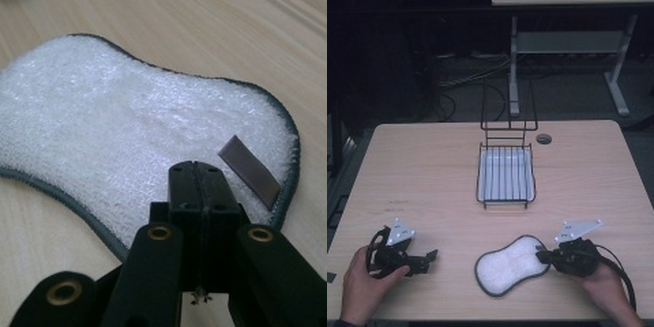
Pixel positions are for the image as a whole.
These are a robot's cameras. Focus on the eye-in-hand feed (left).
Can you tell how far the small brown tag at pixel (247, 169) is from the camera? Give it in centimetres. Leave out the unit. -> 10.8
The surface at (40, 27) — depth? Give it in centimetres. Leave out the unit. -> 21.3
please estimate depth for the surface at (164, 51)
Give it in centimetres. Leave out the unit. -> 18.2
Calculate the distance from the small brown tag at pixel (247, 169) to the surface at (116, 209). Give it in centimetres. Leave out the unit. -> 5.6
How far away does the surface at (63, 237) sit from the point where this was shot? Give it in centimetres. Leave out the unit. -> 13.3
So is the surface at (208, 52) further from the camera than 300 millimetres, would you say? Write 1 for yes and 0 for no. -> 0
